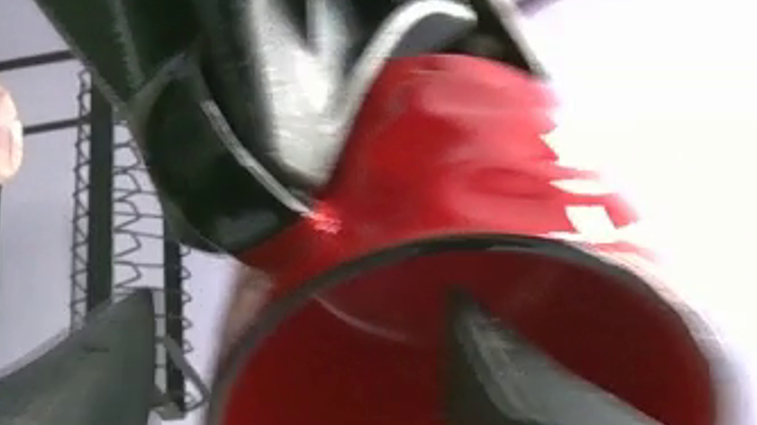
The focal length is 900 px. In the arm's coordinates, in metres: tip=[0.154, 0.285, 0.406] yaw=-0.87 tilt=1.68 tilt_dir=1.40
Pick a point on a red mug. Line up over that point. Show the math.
Red mug: at (453, 192)
Spot straight below the gripper: (294, 308)
Offset right in the picture ~ -0.016 m (measured in the arm's xy plane; from this camera angle, the point appears right of the landing spot)
Offset up in the picture ~ -0.005 m (measured in the arm's xy plane; from this camera angle, the point appears above the landing spot)
Picture right, in the arm's axes = (cos(yaw), sin(yaw)) = (cos(-0.87), sin(-0.87)) = (0.645, -0.764)
Picture up, in the arm's axes = (-sin(yaw), cos(yaw)) = (0.764, 0.645)
Move = offset right * picture right + offset up * picture up = -0.016 * (0.645, -0.764) + (-0.005) * (0.764, 0.645) = (-0.014, 0.009) m
Target = tip + move = (0.154, 0.285) + (-0.014, 0.009) = (0.140, 0.294) m
Length of the move = sqrt((-0.014)**2 + 0.009**2) = 0.017 m
Already lined up (within 0.02 m)? 0.017 < 0.02, so yes
